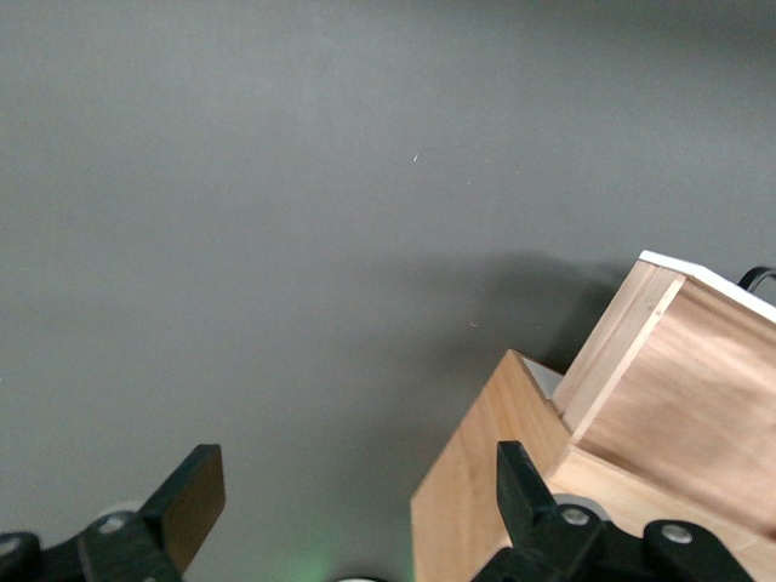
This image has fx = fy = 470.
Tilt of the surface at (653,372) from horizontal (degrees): 3°
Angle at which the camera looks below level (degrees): 73°
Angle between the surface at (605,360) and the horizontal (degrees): 90°
